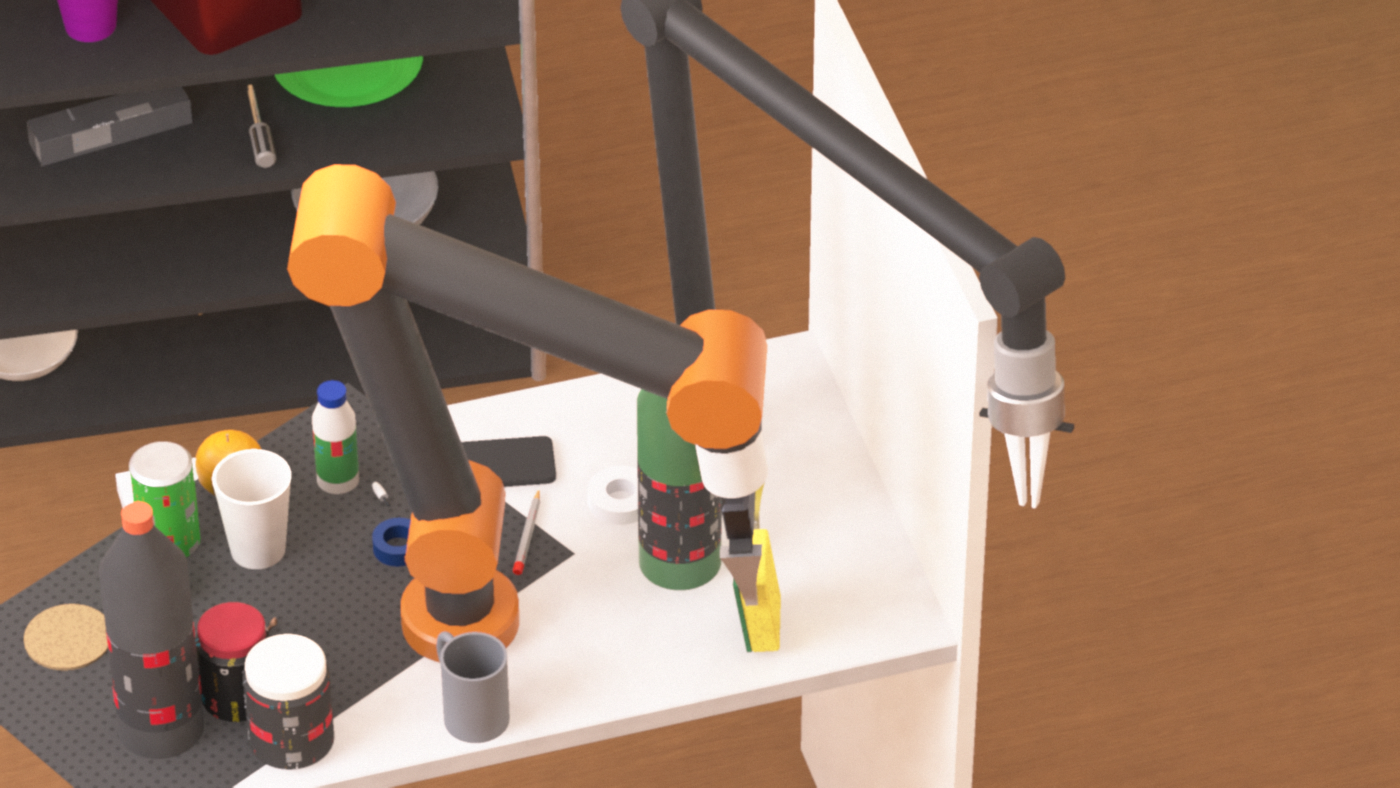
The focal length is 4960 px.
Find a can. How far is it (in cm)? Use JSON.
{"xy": [168, 491], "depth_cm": 516.6}
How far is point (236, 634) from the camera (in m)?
5.02
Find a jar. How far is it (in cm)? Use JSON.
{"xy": [288, 702], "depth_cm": 495.9}
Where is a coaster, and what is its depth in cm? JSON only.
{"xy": [66, 637], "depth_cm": 515.9}
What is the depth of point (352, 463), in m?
5.30
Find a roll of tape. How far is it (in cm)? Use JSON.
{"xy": [387, 534], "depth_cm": 525.8}
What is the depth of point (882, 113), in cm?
505.6
